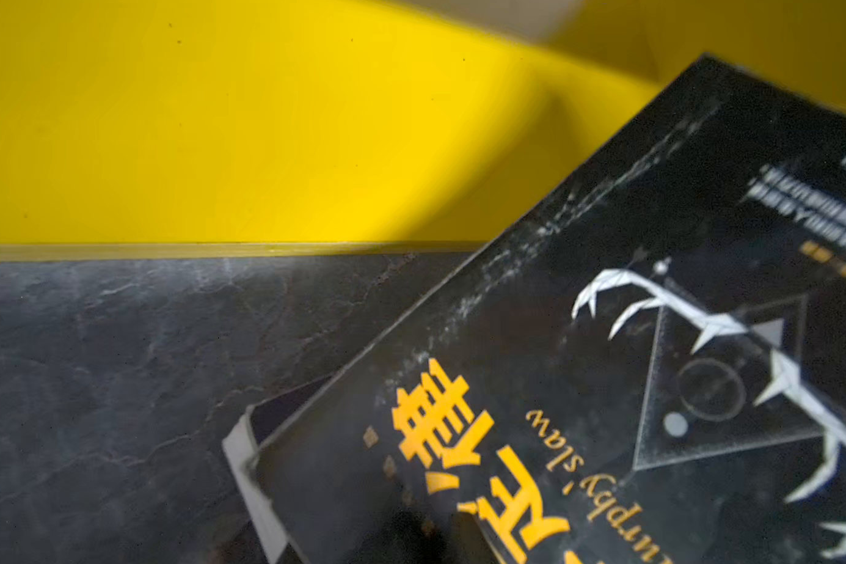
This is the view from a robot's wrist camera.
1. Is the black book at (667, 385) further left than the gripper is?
No.
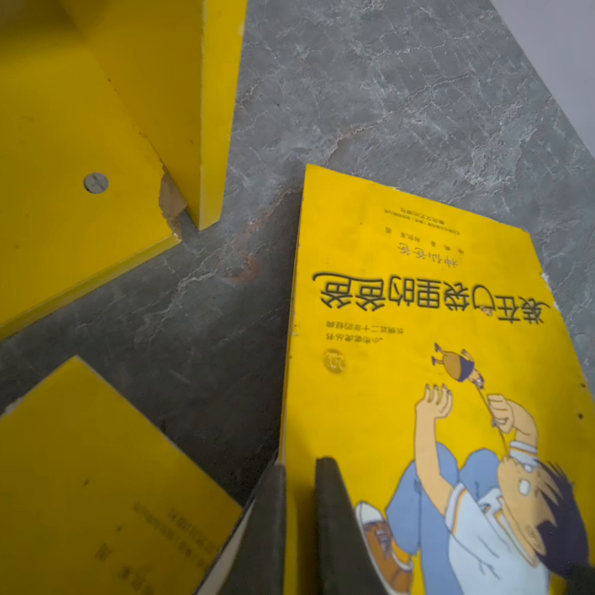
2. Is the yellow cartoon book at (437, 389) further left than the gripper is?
No.
